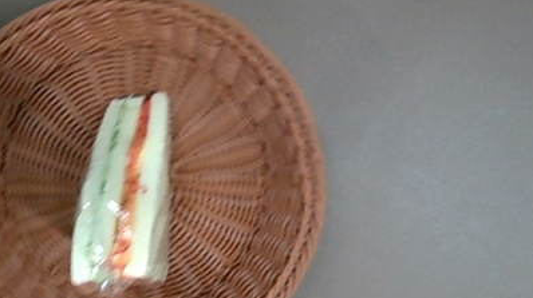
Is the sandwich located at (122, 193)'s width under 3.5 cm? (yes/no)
No
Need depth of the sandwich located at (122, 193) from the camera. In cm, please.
34 cm
